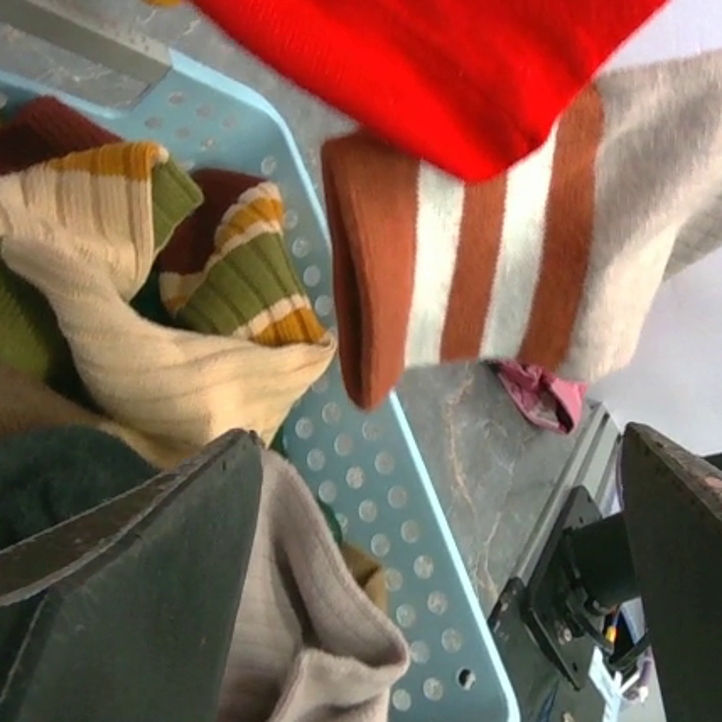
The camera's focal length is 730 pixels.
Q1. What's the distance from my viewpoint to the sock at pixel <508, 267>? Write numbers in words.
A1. sixteen centimetres

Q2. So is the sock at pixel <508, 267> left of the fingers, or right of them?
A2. right

